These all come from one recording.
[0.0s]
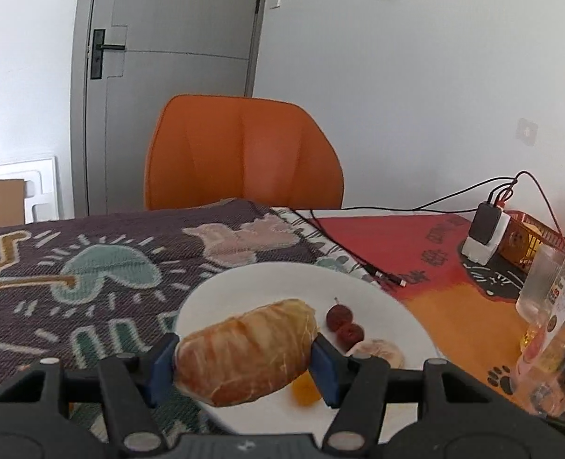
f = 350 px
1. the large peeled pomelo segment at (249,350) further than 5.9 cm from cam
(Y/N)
Y.
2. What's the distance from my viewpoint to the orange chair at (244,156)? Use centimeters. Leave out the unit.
80.0
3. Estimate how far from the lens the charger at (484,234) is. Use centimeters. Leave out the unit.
54.2
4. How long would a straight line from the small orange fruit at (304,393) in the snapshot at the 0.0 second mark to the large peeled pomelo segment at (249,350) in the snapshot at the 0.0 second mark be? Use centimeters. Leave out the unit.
12.6
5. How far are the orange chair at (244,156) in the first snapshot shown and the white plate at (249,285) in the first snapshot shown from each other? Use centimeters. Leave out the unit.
54.5
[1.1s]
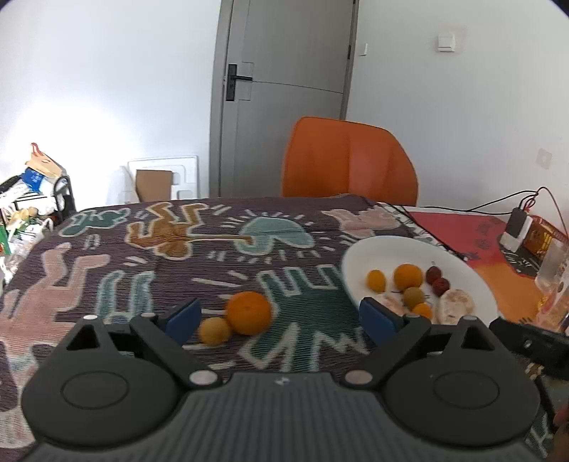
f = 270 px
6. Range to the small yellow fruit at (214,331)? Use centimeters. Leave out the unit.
21.1
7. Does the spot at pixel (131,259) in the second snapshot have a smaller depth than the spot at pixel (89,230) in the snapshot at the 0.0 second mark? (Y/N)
Y.
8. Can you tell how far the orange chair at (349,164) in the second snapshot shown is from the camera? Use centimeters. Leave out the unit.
80.7
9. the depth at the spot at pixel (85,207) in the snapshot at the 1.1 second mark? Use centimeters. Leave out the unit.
146.5
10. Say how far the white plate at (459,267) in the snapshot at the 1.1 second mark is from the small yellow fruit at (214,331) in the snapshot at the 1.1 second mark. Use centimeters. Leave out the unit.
32.0
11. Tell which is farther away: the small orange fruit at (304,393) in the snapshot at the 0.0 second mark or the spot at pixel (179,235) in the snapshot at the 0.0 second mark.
spot at pixel (179,235) in the snapshot at the 0.0 second mark
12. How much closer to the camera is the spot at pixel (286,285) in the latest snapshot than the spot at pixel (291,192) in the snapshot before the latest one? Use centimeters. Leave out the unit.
53.5
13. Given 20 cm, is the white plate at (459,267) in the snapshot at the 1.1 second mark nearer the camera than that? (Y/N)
N.
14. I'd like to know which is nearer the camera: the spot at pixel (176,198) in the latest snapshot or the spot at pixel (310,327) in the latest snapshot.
spot at pixel (310,327) in the latest snapshot
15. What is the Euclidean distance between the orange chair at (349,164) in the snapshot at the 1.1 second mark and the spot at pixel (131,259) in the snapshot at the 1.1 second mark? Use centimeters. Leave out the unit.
70.2
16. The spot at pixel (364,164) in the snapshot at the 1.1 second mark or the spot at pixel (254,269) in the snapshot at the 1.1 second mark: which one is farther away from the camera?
spot at pixel (364,164) in the snapshot at the 1.1 second mark
